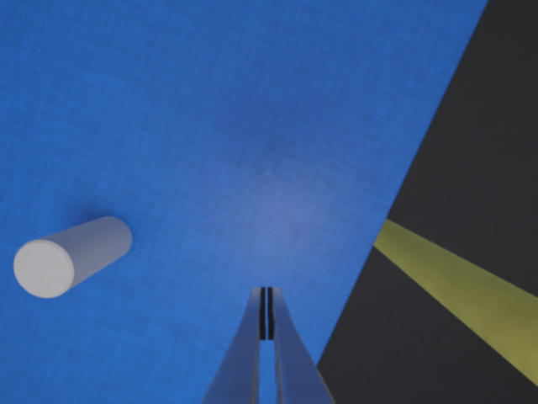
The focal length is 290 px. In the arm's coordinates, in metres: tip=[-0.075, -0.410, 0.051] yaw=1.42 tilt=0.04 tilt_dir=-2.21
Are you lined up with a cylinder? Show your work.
Cylinder: at (71, 256)
Spot straight below the gripper: (270, 229)
Error right in the image ~ -0.124 m
Error up in the image ~ 0.001 m
Image right, in the arm's axes = (cos(yaw), sin(yaw)) = (cos(1.42), sin(1.42)) = (0.150, 0.989)
Image up, in the arm's axes = (-sin(yaw), cos(yaw)) = (-0.989, 0.150)
Move = error right * image right + error up * image up = -0.124 * (0.150, 0.989) + 0.001 * (-0.989, 0.150) = (-0.020, -0.122) m
Goal = tip + move = (-0.075, -0.410) + (-0.020, -0.122) = (-0.095, -0.532) m
Distance to move = sqrt((-0.020)**2 + (-0.122)**2) = 0.124 m
Lined up (within 0.02 m)? 0.124 >= 0.02, so no
